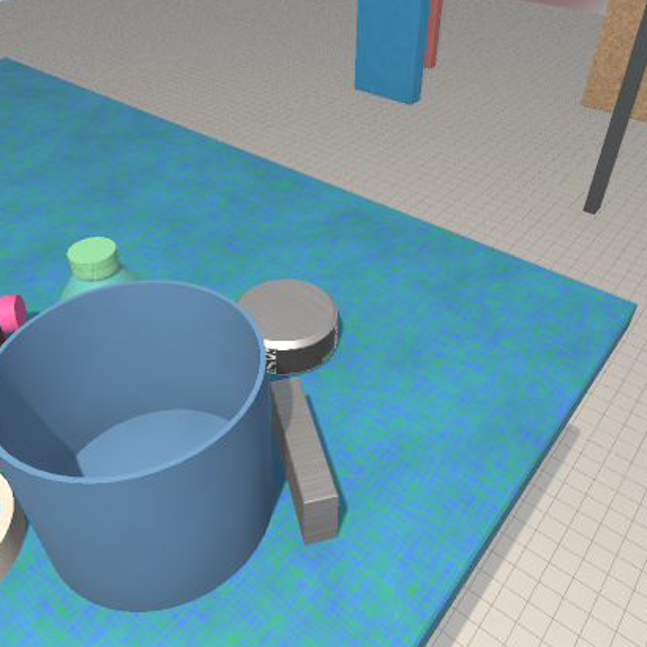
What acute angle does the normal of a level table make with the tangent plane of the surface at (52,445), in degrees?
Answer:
0 degrees
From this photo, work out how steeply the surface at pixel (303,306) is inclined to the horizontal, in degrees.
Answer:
0 degrees
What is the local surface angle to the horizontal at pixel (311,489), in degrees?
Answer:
0 degrees
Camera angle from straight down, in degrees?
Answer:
49 degrees
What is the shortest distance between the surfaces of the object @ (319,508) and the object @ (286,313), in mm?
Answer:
42 mm
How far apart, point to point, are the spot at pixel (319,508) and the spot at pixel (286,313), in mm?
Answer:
175 mm
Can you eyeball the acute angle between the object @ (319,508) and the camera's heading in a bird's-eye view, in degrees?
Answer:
16 degrees
